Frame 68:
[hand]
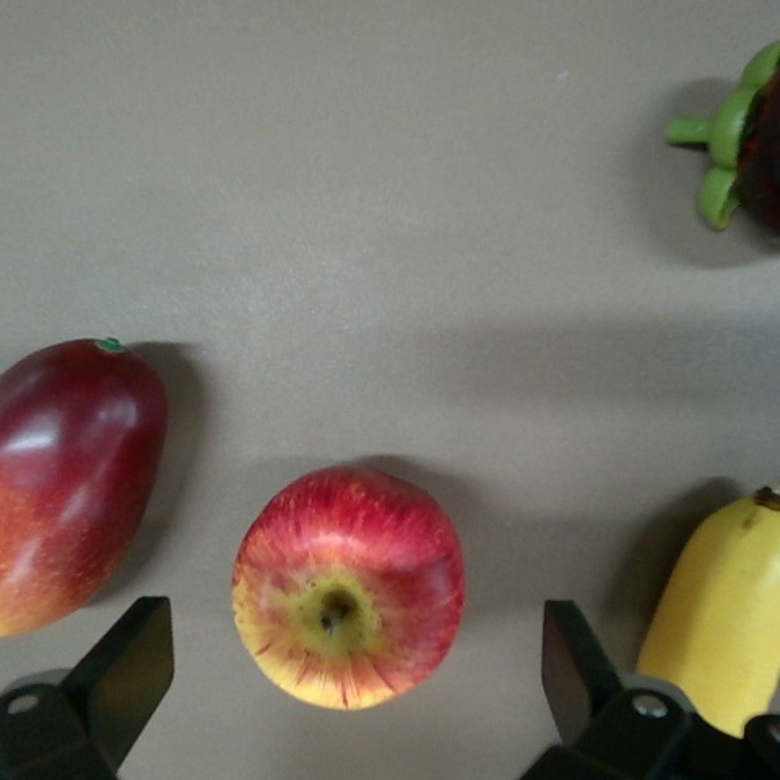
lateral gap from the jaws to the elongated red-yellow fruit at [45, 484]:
Left by 10 centimeters.
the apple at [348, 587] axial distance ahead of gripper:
2 centimeters.
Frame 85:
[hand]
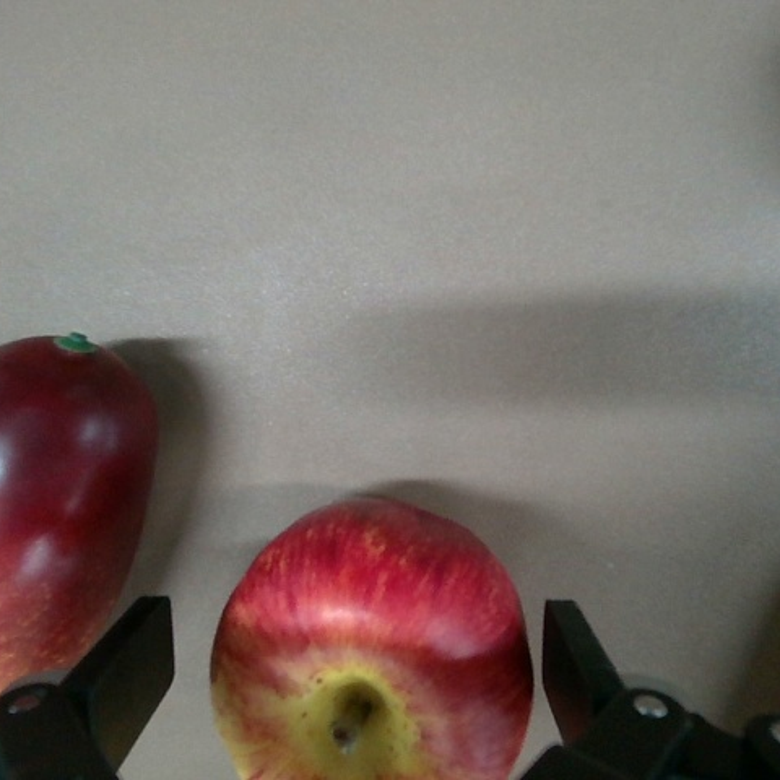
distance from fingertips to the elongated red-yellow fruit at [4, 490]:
9 centimeters.
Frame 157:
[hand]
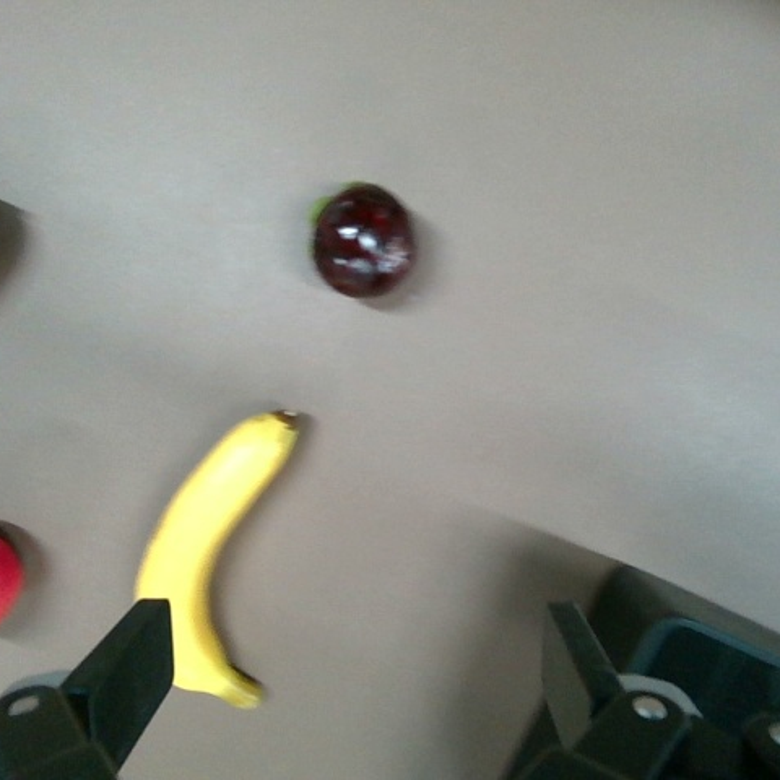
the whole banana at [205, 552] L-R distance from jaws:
Left by 10 centimeters.
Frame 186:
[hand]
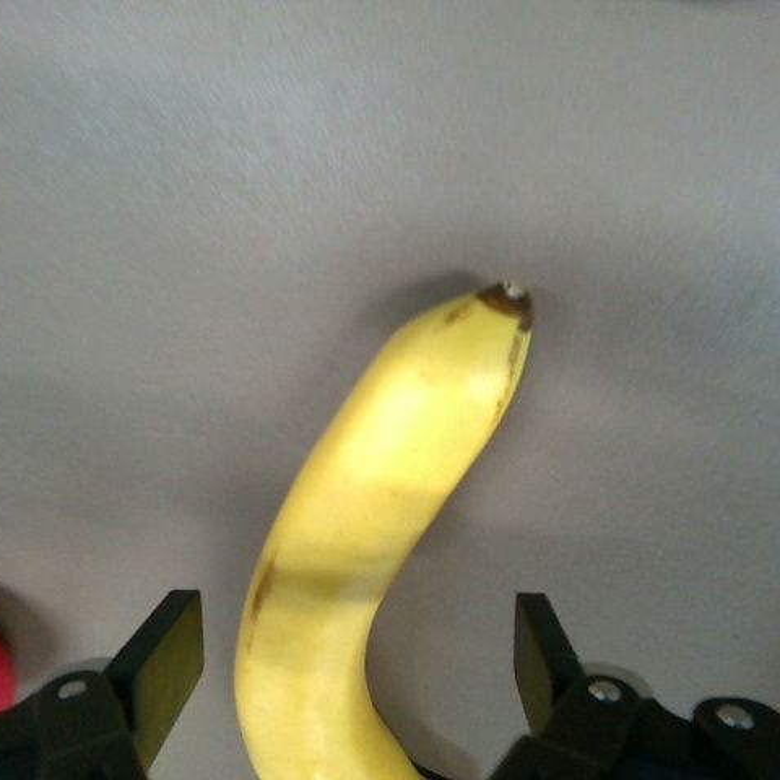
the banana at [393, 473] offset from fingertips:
Right by 1 centimeter / up by 4 centimeters / back by 1 centimeter.
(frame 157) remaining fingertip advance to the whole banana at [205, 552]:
20 centimeters.
